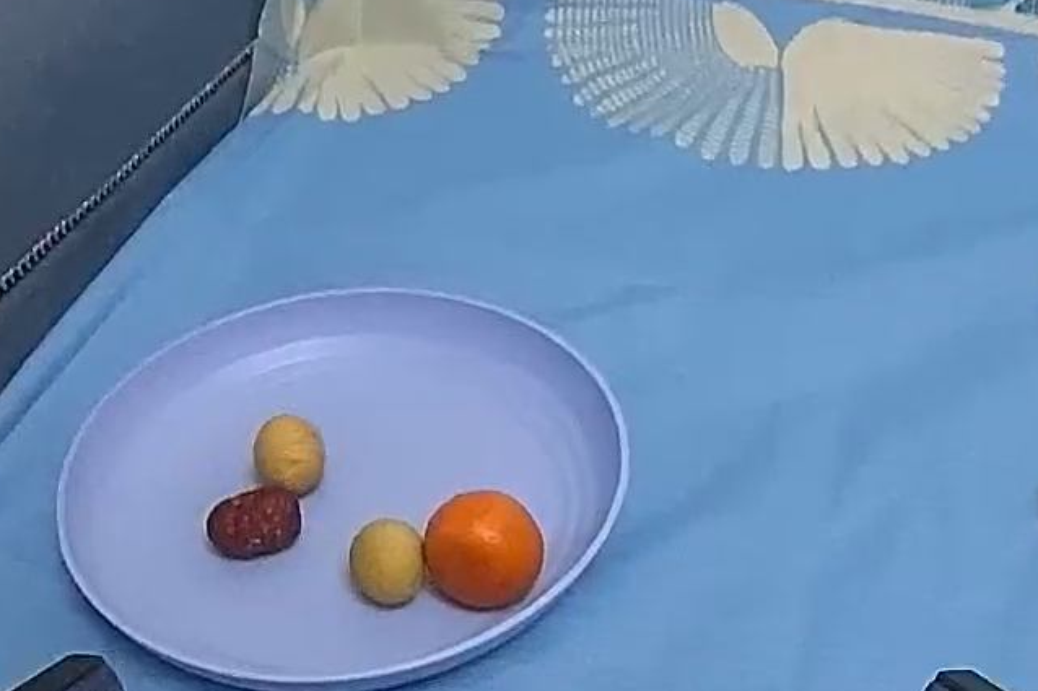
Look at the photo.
Q1. Loading items starting from the right side of the image, is the dark red date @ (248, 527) loaded after or before the small orange @ (482, 542)?
A1. after

Q2. In image pixels, stepping by dx = x of the small orange @ (482, 542) minus x of the dark red date moves you which way, right or left?
A2. right

